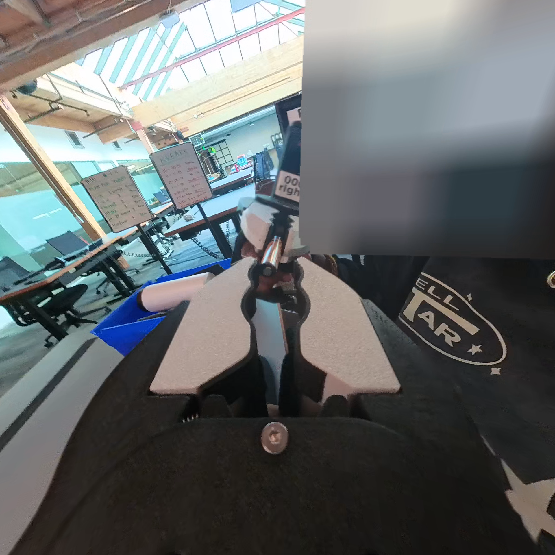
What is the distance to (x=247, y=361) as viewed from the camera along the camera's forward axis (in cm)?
7.0

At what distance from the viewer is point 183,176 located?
54.62 inches

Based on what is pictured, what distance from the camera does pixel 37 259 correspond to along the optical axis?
4345 millimetres

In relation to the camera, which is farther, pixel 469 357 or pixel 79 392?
pixel 79 392

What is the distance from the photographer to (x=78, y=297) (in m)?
2.53

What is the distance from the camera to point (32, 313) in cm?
204.8

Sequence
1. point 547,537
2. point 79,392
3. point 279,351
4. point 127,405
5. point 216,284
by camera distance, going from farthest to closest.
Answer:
point 79,392, point 279,351, point 547,537, point 216,284, point 127,405

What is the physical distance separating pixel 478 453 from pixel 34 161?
215.11 inches

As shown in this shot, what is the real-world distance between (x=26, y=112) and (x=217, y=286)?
7.60m

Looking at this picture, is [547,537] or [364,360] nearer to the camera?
[364,360]

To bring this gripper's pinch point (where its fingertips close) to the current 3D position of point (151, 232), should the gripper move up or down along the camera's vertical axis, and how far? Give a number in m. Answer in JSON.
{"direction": "up", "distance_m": 0.827}

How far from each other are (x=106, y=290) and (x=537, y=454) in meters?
4.56

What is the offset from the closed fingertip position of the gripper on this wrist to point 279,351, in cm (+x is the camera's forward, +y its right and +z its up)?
(26.9, 0.5, -14.0)

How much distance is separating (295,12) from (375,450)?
6.83 m

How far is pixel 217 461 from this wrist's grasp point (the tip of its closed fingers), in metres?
0.11

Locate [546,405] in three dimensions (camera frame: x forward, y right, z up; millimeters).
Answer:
(153, 176, -84)

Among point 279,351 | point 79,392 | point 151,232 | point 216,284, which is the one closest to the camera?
point 216,284

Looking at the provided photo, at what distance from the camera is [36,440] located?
0.43 m

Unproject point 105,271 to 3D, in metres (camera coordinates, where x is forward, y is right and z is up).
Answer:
(2.958, -2.183, 0.079)

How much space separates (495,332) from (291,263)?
0.582ft

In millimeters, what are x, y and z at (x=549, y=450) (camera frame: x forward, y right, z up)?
(145, 170, -108)

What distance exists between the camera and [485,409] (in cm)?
18.2

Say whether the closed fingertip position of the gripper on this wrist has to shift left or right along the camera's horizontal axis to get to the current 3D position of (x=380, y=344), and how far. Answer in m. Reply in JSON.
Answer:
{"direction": "right", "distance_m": 0.034}

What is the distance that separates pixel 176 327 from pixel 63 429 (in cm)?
56.2

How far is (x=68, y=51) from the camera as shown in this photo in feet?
9.95

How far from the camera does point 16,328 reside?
3.64m
